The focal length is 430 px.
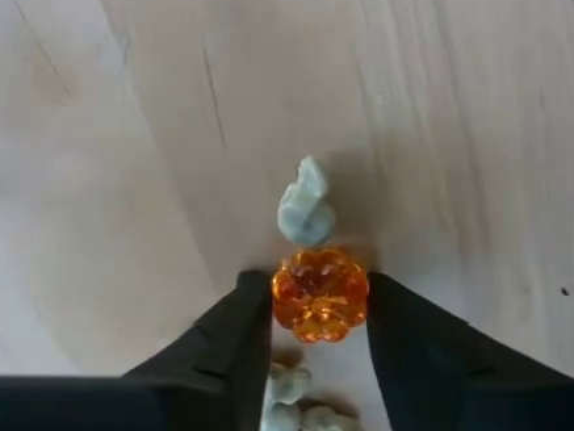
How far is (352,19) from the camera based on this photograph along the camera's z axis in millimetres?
78

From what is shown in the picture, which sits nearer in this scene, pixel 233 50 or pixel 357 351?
pixel 233 50

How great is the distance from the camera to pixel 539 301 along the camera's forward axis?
0.100 m

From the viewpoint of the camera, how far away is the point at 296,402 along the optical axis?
106 millimetres

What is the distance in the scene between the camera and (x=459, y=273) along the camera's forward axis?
9.6cm

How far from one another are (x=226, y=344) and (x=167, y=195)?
0.036 metres

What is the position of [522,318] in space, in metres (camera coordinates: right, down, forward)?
(0.056, 0.025, 0.101)

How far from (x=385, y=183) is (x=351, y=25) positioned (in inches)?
1.23

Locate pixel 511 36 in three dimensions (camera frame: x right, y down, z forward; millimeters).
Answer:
(42, -34, 80)

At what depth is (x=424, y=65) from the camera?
81mm

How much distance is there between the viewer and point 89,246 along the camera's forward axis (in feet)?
0.299

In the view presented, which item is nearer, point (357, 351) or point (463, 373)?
point (463, 373)

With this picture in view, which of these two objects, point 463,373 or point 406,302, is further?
point 406,302

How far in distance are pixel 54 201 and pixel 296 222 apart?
0.165 feet

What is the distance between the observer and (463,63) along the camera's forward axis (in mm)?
81

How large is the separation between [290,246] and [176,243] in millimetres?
25

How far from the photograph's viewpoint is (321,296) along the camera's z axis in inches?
3.40
